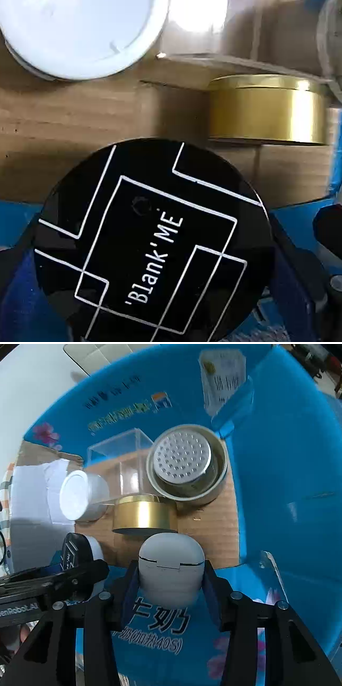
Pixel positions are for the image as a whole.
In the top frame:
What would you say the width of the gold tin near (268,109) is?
About 2.7cm.
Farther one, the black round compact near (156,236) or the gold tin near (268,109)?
The gold tin.
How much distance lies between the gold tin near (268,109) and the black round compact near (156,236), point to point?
About 6.6cm.
